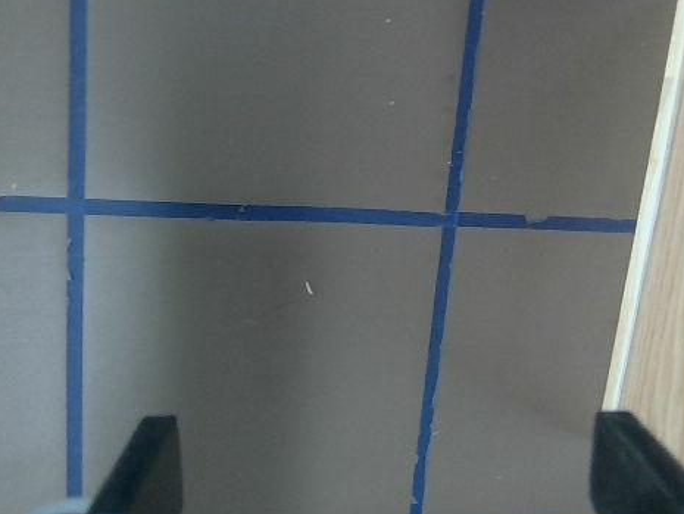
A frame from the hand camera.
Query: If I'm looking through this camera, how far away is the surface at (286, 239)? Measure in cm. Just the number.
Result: 44.8
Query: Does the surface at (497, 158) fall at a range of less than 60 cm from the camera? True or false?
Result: True.
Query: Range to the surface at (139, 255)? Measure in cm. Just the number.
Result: 43.3
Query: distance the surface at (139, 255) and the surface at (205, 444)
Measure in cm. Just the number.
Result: 13.7
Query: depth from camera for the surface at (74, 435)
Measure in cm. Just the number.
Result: 44.9
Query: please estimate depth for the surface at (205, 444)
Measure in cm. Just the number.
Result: 46.7
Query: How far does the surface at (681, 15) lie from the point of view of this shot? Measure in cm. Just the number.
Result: 45.8
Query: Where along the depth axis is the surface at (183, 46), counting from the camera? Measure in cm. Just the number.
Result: 41.3
